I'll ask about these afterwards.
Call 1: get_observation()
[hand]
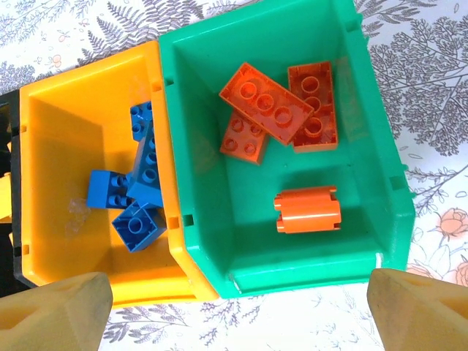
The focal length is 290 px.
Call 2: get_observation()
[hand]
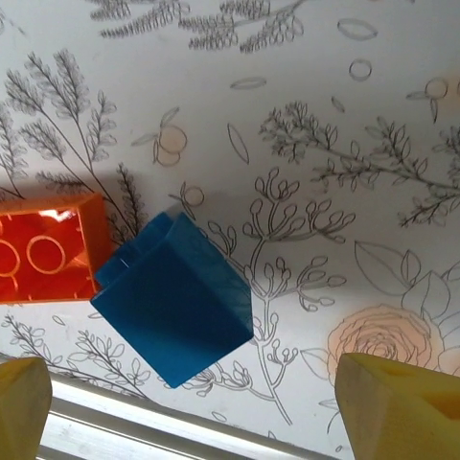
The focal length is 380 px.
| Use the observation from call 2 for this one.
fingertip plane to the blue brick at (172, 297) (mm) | 18 |
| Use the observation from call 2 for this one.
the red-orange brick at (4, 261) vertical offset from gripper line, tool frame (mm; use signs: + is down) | -9 |
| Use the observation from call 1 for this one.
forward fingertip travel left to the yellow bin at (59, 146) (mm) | 149 |
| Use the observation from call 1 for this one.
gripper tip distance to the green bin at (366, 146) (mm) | 114 |
